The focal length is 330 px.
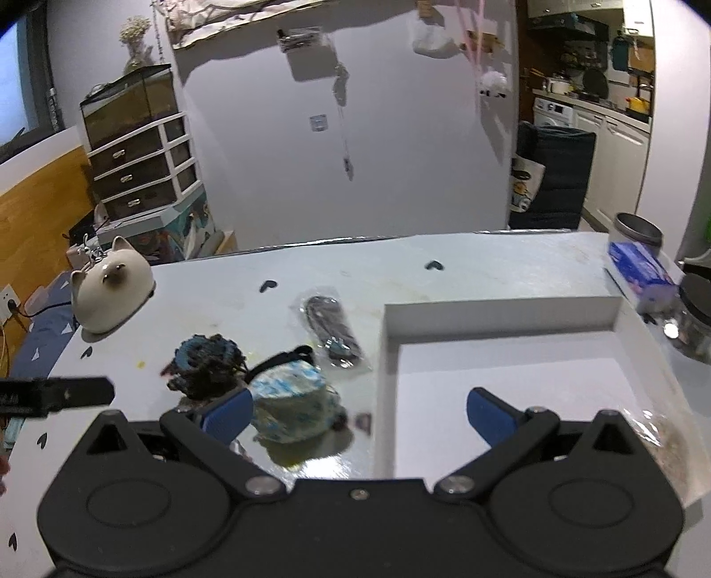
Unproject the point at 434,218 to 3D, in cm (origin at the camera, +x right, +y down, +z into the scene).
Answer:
(27.0, -34.0, 118.7)

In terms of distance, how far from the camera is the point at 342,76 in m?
0.859

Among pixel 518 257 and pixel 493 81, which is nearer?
pixel 518 257

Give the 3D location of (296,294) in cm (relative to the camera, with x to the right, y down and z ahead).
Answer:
(-9.8, -2.2, 47.8)

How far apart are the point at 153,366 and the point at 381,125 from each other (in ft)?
3.174

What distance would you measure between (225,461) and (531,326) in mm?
385

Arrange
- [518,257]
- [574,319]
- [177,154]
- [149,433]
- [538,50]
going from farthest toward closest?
[538,50] > [177,154] > [518,257] > [574,319] > [149,433]

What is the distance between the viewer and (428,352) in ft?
1.207

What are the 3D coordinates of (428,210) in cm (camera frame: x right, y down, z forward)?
(24.1, -36.4, 116.8)

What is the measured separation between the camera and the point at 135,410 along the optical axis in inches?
13.15

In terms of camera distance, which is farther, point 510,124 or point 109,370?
point 510,124

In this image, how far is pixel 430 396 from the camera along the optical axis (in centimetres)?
32.4

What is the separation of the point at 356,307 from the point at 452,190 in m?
0.864

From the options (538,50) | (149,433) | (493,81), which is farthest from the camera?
(538,50)

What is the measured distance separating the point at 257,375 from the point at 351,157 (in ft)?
3.115

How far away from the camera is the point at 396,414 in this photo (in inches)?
12.30

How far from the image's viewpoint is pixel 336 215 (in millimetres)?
1190

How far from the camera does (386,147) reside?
1.023 metres

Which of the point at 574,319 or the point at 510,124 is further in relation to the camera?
the point at 510,124

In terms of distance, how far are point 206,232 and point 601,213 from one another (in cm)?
242.2

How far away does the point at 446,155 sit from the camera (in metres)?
1.032

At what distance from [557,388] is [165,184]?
3.677 feet

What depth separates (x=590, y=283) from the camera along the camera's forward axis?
42.7cm
